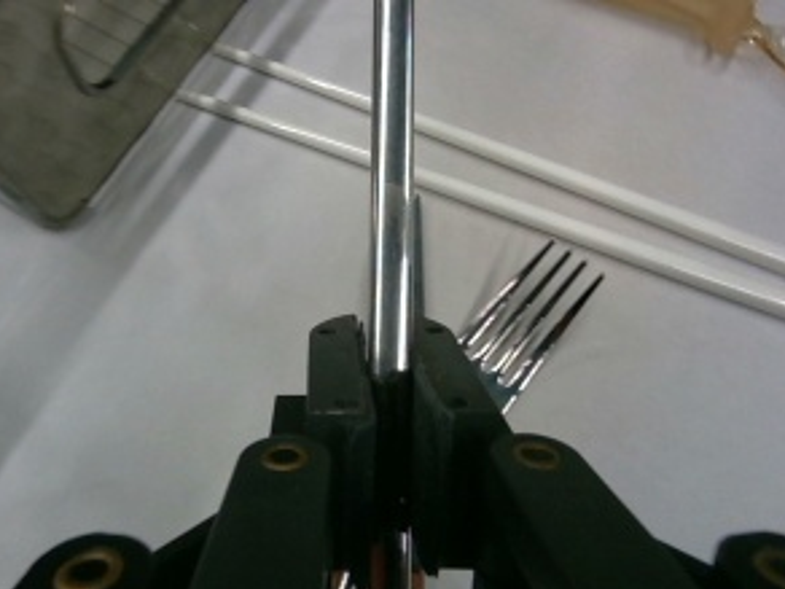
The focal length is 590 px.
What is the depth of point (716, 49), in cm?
20.4
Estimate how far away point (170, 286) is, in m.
0.184
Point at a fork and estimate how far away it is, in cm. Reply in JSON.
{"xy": [506, 342], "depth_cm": 17.8}
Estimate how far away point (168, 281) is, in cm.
18.5
